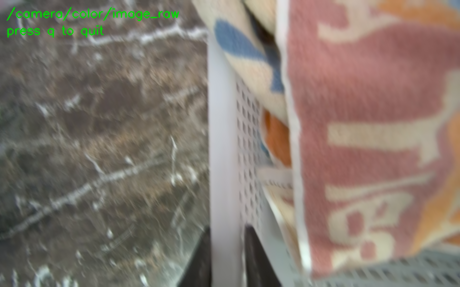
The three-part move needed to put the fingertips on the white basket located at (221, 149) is 0.2 centimeters to the left, 4.8 centimeters up and 1.1 centimeters forward.
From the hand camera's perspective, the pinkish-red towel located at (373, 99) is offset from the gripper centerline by 7.3 centimeters up.
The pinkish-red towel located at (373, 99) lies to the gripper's right.
